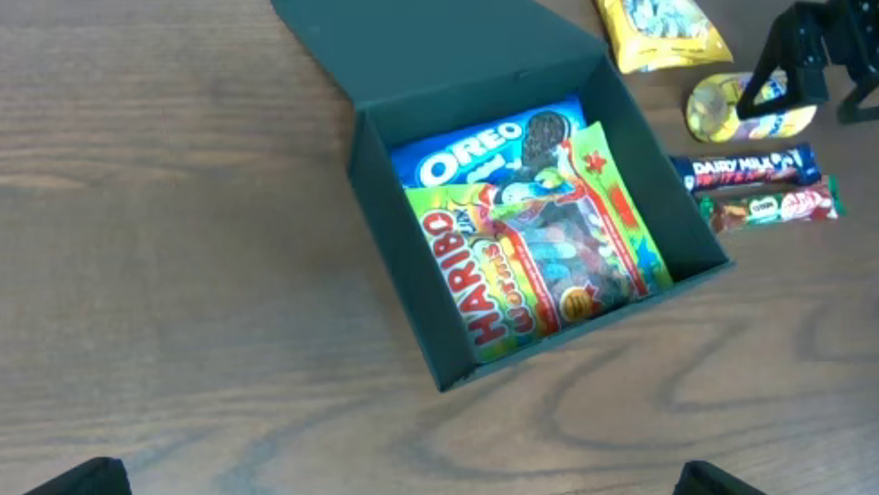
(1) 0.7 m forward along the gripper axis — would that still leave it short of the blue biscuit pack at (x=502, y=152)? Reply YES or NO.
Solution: NO
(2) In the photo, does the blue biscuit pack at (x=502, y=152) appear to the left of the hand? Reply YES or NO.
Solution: NO
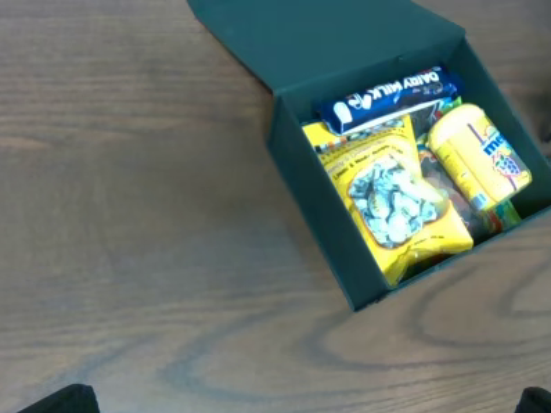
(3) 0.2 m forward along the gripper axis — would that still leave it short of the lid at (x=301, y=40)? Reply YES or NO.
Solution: YES
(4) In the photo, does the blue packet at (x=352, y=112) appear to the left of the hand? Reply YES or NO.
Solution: NO
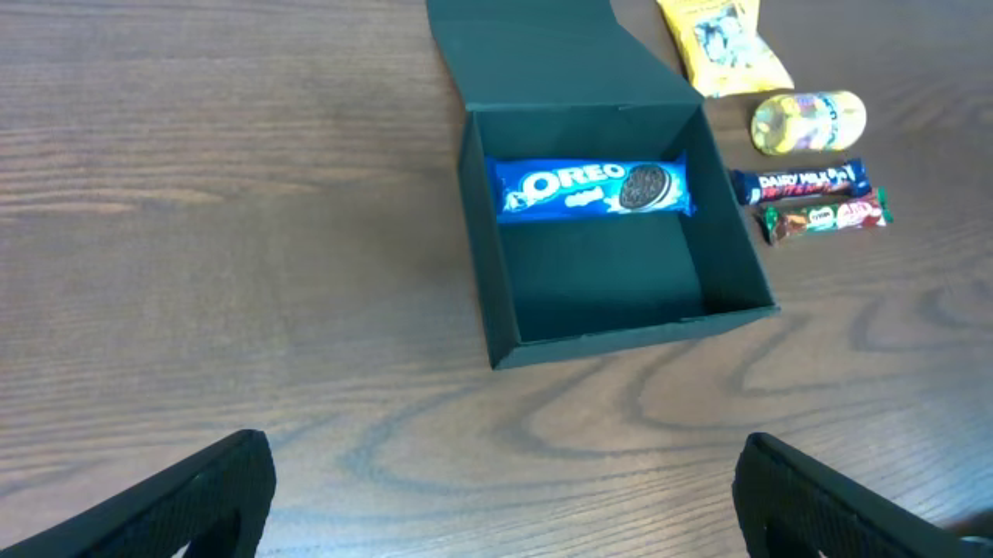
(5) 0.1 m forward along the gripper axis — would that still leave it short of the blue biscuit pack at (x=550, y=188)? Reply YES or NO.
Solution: YES
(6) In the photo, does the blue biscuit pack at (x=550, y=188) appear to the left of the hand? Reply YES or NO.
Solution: NO
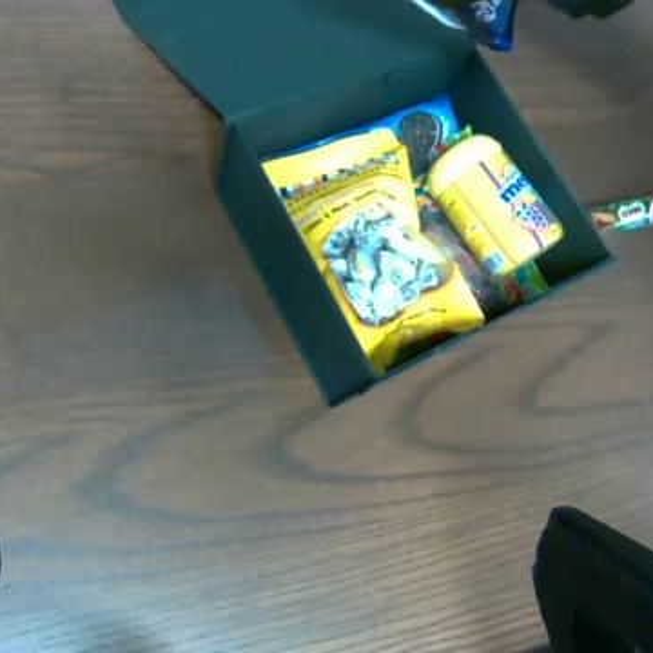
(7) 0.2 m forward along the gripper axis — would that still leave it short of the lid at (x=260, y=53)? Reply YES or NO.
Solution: YES
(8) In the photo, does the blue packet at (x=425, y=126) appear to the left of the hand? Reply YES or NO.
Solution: NO
